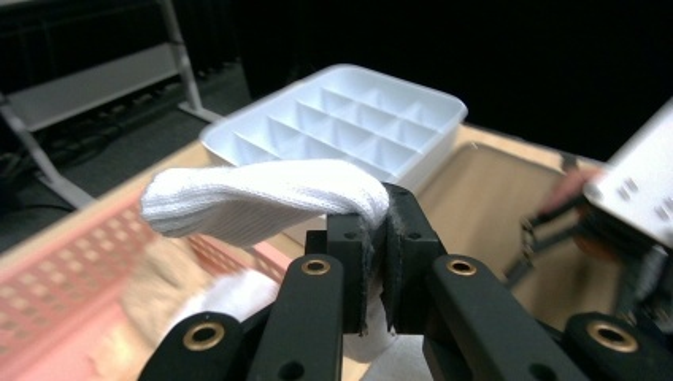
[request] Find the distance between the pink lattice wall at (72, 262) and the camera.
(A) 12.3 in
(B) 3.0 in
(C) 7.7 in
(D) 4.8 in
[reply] A
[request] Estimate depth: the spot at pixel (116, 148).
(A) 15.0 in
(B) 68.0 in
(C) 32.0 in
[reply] B
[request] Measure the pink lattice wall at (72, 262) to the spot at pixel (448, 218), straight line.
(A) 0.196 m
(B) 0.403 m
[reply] B
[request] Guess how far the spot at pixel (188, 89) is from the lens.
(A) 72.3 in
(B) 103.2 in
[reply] A
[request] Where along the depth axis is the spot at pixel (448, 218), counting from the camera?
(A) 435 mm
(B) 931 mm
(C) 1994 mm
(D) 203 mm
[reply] A
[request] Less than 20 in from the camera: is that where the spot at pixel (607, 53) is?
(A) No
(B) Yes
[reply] A
